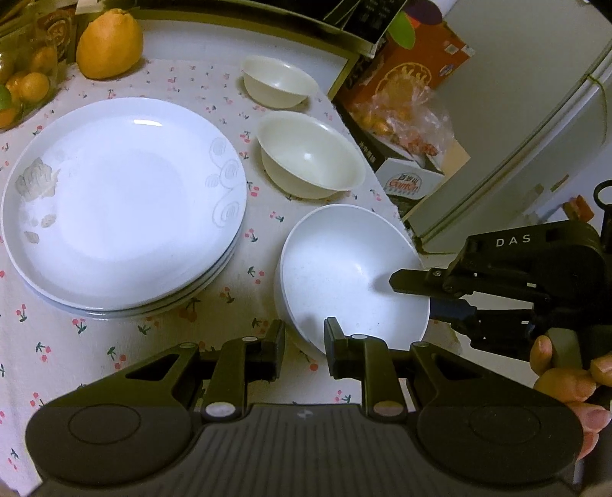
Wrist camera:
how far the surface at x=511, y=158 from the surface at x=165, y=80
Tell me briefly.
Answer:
29.3 in
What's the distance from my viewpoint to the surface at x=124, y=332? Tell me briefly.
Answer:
Depth: 5.7 in.
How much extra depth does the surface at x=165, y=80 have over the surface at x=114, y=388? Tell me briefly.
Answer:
Around 9.0 in deeper.
